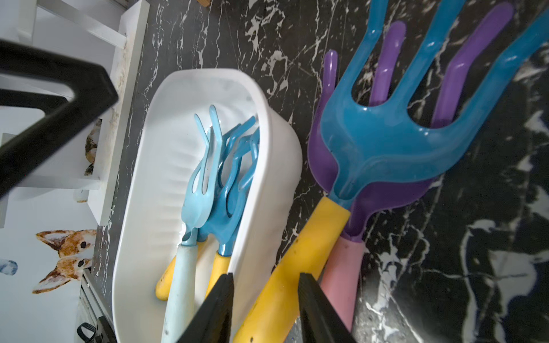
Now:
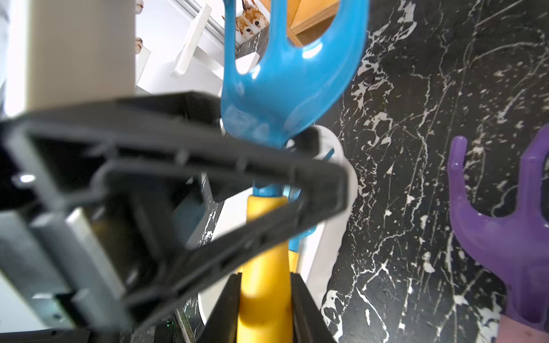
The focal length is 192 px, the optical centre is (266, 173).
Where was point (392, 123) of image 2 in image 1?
[287, 62]
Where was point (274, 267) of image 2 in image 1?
moved
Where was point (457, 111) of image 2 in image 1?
[345, 33]
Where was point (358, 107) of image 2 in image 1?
[254, 49]
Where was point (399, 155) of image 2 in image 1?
[297, 100]
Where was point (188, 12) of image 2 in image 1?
out of view
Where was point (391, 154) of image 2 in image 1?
[289, 100]
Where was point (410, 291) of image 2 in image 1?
hidden
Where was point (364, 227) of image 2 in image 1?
hidden
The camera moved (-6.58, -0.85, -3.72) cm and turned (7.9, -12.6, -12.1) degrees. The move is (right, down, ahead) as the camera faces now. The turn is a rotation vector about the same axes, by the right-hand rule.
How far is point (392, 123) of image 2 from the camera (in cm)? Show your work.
In image 1: (287, 62)
Lens distortion: small, but non-square pixels can throw off triangulation
Depth: about 21.5 cm
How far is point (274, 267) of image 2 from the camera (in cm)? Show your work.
In image 1: it moved, so can't triangulate
Depth: about 7.4 cm
